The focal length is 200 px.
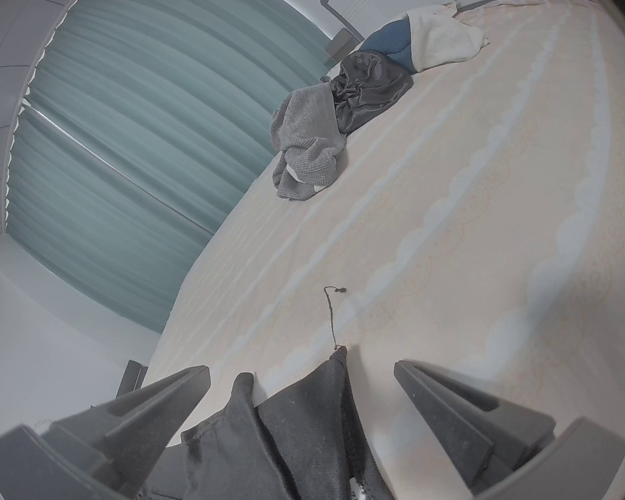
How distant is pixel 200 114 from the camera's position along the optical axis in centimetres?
111.5

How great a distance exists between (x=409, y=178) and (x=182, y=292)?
1.21 metres

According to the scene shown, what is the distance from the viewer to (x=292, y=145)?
0.928ft

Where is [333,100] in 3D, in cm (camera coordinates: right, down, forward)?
(4.3, -28.0, 33.4)

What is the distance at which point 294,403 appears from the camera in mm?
109

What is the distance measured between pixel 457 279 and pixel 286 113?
338mm

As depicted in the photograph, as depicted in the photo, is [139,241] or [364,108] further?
[139,241]

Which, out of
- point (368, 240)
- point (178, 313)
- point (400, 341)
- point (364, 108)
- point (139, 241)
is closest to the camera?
point (400, 341)

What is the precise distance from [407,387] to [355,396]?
0.03 m

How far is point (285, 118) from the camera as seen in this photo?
299 mm

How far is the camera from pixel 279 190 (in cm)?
33.6

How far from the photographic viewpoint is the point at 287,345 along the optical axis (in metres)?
0.15

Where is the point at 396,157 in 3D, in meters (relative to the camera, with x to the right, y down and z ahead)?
(0.087, -0.096, 0.194)

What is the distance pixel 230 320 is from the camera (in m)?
0.27

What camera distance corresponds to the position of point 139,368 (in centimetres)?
148.5

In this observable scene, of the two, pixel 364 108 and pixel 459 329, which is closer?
pixel 459 329

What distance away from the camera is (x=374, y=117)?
1.001 ft

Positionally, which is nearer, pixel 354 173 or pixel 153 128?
pixel 354 173

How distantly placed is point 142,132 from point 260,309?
5.501 ft

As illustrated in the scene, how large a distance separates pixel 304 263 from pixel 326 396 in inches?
5.19

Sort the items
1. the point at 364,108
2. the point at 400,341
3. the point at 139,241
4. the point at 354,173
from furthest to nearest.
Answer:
the point at 139,241
the point at 364,108
the point at 354,173
the point at 400,341

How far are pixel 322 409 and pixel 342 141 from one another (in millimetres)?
359

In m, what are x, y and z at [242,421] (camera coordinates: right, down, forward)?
(-0.055, 0.140, 0.125)
